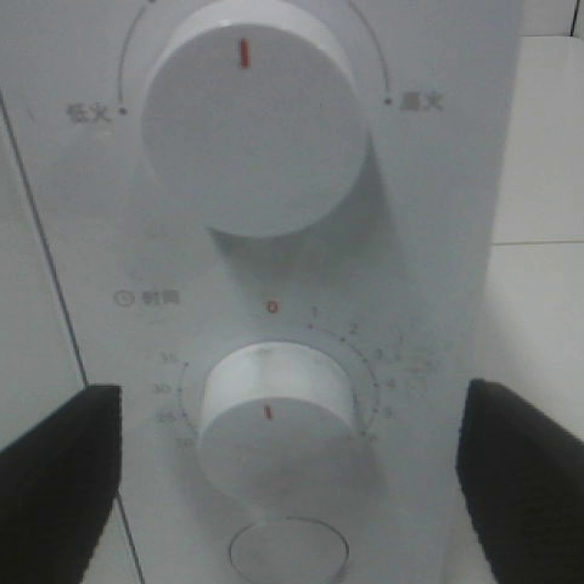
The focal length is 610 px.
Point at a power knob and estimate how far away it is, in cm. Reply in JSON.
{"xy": [256, 122], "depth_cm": 9.6}
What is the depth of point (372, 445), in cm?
15.9
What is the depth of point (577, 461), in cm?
8.7
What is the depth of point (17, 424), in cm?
15.5
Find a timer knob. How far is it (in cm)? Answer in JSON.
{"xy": [273, 408], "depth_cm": 12.9}
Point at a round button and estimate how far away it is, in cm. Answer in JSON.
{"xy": [288, 554], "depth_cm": 18.3}
